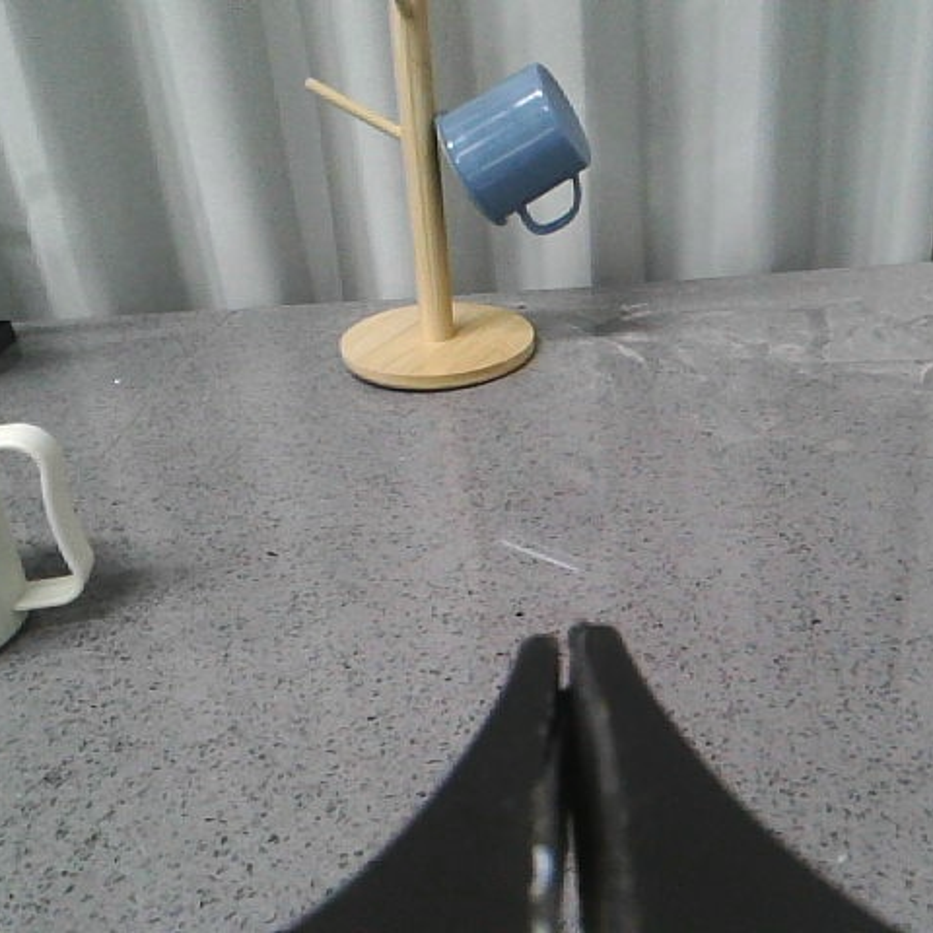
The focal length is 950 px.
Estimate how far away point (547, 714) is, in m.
0.091
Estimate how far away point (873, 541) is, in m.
0.411
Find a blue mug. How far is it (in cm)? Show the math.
Location: (516, 140)
Edge pixels: (467, 190), (581, 126)
Size in the image = sqrt((581 - 467)^2 + (190 - 126)^2) = 131 px
True size ≈ 7.9 cm
Distance = focal length * true size / size in the image = 950 * 7.9 / 131 = 57.3 cm
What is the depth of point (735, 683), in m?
0.336
